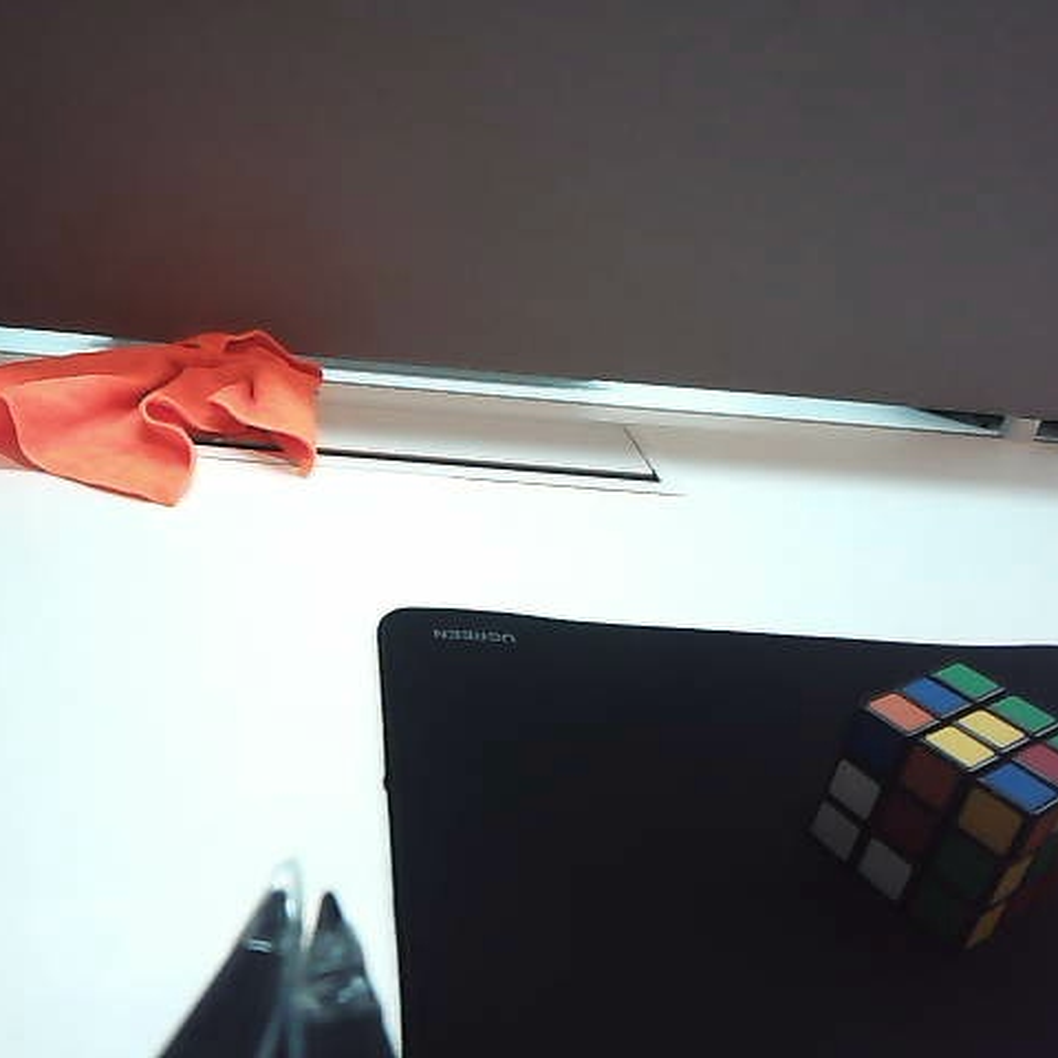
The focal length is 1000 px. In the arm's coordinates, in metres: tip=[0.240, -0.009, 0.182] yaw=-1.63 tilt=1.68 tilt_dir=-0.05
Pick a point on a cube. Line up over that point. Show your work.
Cube: pixel (955, 801)
Where the gripper would land: below the picture
Gap right in the picture ≈ 0.178 m
Gap up in the picture ≈ 0.171 m
Picture right, in the arm's axes = (cos(yaw), sin(yaw)) = (cos(-1.63), sin(-1.63)) = (-0.059, -0.998)
Picture up, in the arm's axes = (-sin(yaw), cos(yaw)) = (0.998, -0.059)
Move = gap right · picture right + gap up · picture up = 0.178 · (-0.059, -0.998) + 0.171 · (0.998, -0.059) = (0.160, -0.188) m
New position = tip + move = (0.240, -0.009) + (0.160, -0.188) = (0.400, -0.197) m
Length of the move = √(0.160² + (-0.188)²) = 0.247 m
Lined up to begin with (within 0.02 m)? 0.247 ≥ 0.02, so no
